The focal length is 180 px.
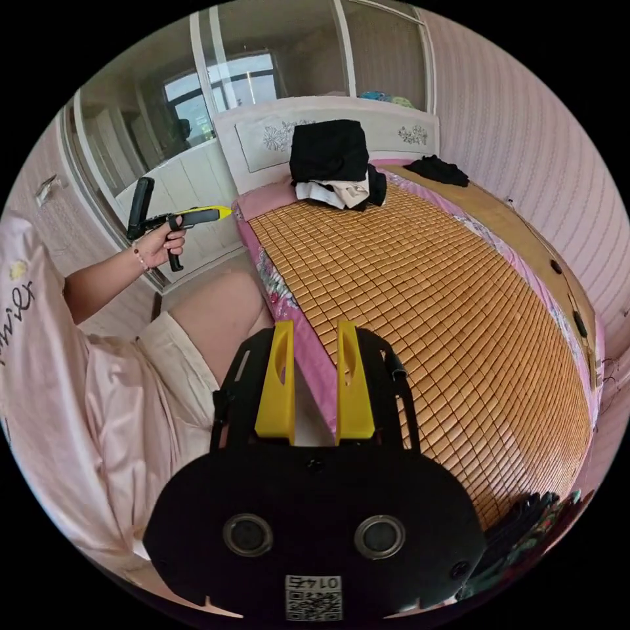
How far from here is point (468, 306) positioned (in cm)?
38.8

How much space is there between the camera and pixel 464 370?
30.7 cm

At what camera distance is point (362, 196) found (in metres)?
0.55

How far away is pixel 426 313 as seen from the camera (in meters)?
0.39

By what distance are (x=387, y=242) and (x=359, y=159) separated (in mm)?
295

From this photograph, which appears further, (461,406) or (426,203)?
(426,203)

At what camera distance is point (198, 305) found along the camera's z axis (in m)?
0.34

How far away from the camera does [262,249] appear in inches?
21.93

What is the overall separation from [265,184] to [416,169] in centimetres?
106.8

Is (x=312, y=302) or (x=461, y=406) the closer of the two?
(x=461, y=406)

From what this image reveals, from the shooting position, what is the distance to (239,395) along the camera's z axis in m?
0.07

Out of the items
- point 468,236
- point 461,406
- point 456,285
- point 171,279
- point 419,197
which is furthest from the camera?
point 171,279

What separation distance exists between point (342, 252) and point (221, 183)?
3.093ft

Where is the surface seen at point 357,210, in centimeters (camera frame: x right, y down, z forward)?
(16.2, -42.6, 62.6)

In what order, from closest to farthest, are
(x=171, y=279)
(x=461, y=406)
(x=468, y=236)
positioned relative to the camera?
(x=461, y=406), (x=468, y=236), (x=171, y=279)

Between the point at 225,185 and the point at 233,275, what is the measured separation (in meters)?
0.88

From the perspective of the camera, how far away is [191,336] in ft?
0.98

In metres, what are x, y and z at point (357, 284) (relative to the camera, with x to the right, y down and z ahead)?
(0.104, -0.092, 0.443)

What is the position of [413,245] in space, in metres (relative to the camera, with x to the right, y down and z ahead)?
(0.315, -0.244, 0.515)

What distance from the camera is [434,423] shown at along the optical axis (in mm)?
268

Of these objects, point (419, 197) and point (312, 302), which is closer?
point (312, 302)

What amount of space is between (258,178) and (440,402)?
4.226 ft

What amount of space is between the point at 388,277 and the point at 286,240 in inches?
13.41
